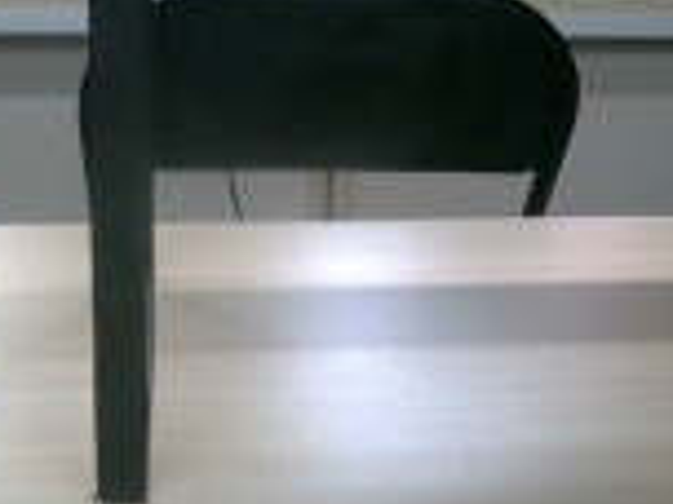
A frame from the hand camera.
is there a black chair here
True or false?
true
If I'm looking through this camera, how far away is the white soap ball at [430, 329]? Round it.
No white soap ball in view, so I can't say.
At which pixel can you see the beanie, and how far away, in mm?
I can't see the beanie here.
